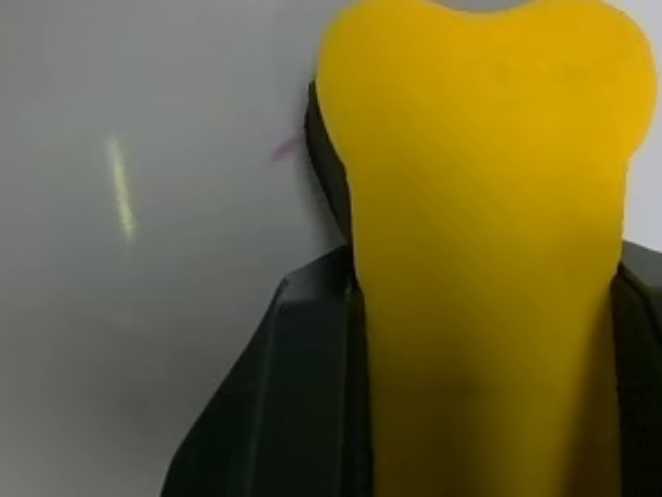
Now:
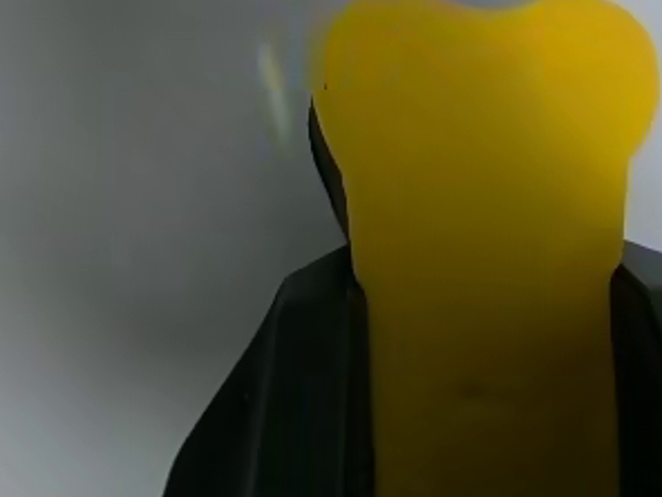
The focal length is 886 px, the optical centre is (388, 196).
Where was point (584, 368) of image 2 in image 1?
moved
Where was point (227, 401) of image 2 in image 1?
on the gripper
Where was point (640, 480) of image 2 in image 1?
on the gripper
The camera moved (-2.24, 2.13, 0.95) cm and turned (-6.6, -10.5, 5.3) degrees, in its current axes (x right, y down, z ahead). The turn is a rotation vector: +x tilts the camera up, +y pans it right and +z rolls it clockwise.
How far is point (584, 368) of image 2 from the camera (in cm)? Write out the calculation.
In image 1: it moved, so can't triangulate
Depth by eye ≈ 8.1 cm
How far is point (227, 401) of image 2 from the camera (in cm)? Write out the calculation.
In image 1: it moves with the camera, so can't triangulate
Depth by eye ≈ 7.1 cm
